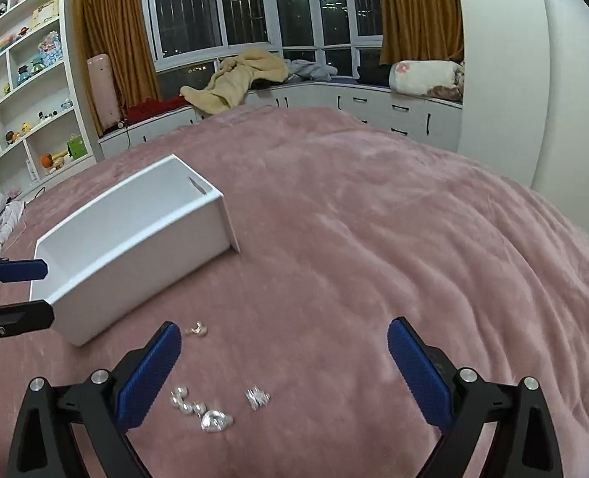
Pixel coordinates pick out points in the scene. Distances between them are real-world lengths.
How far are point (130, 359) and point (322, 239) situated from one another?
29.6 centimetres

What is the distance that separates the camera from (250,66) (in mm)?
1771

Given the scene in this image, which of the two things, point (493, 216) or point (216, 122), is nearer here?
point (493, 216)

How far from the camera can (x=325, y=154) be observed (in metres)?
0.560

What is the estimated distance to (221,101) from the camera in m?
1.588

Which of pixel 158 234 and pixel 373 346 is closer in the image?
pixel 373 346

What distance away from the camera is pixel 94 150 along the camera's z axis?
3.552 feet

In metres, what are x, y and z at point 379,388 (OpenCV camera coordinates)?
(0.073, 0.126, 0.184)

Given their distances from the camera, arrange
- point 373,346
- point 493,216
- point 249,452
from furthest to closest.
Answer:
point 493,216 > point 373,346 > point 249,452

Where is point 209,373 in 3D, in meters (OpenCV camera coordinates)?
(-0.081, 0.128, 0.213)

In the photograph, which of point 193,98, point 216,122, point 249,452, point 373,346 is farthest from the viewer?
point 193,98

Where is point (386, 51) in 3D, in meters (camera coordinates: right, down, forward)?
(0.796, -1.601, 1.667)

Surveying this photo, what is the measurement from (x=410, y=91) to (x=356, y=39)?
1260mm

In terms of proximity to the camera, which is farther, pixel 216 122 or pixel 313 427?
pixel 216 122

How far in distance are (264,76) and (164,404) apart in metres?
2.140

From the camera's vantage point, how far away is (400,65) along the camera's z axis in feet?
4.064

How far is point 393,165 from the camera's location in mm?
505

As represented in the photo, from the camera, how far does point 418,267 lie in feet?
0.924

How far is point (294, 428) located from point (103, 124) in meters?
1.996

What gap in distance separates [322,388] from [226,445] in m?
0.097

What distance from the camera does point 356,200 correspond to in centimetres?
41.8

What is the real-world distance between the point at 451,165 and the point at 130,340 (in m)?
0.658

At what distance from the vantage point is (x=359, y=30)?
71.65 inches
